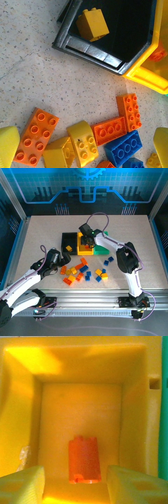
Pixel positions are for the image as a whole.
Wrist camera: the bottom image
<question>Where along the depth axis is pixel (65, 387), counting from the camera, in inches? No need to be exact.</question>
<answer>7 in</answer>
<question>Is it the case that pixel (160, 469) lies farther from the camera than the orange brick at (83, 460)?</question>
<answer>No</answer>
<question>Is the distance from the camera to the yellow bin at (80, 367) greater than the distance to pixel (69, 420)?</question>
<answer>No</answer>
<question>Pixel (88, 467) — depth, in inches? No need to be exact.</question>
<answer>5 in</answer>
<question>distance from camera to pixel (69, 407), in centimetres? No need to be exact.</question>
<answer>17 cm</answer>
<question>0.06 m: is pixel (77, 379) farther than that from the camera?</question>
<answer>Yes</answer>
